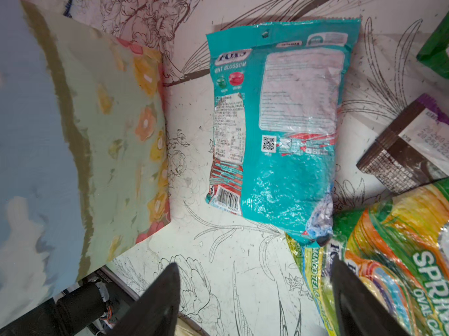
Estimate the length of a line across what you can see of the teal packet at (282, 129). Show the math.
True size ≈ 16.0 cm
Edge pixels: (282, 230), (283, 23)
Apparent size = √((283 - 282)² + (230 - 23)²) = 207 px
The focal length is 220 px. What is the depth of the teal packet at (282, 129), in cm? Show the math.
Distance = focal length · true size / apparent size = 220 · 16.0 / 207 = 17.0 cm
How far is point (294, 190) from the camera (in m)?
0.169
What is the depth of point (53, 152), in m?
0.145
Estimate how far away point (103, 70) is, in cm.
17.9
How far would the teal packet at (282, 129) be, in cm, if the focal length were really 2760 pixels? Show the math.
Distance = focal length · true size / apparent size = 2760 · 16.0 / 207 = 213.3 cm
